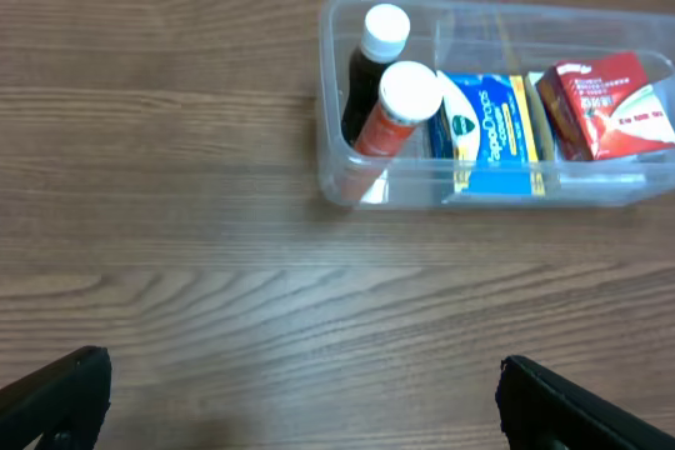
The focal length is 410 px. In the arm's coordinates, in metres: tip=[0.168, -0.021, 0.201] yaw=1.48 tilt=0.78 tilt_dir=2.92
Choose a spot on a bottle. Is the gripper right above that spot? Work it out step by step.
Bottle: at (385, 33)
Going straight down, the gripper lands at: (262, 360)
Offset right in the image ≈ 0.064 m
Offset up in the image ≈ 0.195 m
Image right, in the arm's axes = (cos(yaw), sin(yaw)) = (cos(1.48), sin(1.48)) = (0.091, 0.996)
Image up, in the arm's axes = (-sin(yaw), cos(yaw)) = (-0.996, 0.091)
Move = offset right × image right + offset up × image up = 0.064 × (0.091, 0.996) + 0.195 × (-0.996, 0.091) = (-0.188, 0.081) m
New position = tip + move = (0.168, -0.021) + (-0.188, 0.081) = (-0.020, 0.060) m
Length of the move = √((-0.188)² + 0.081²) = 0.205 m
Lined up (within 0.02 m)? 0.205 ≥ 0.02, so no
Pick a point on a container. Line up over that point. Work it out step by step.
Container: at (471, 38)
Going straight down, the gripper lands at: (262, 360)
Offset right in the image ≈ 0.150 m
Offset up in the image ≈ 0.241 m
Image right, in the arm's axes = (cos(yaw), sin(yaw)) = (cos(1.48), sin(1.48)) = (0.091, 0.996)
Image up, in the arm's axes = (-sin(yaw), cos(yaw)) = (-0.996, 0.091)
Move = offset right × image right + offset up × image up = 0.150 × (0.091, 0.996) + 0.241 × (-0.996, 0.091) = (-0.226, 0.171) m
New position = tip + move = (0.168, -0.021) + (-0.226, 0.171) = (-0.058, 0.150) m
Length of the move = √((-0.226)² + 0.171²) = 0.283 m
Lined up before moving (within 0.02 m)? 0.283 ≥ 0.02, so no
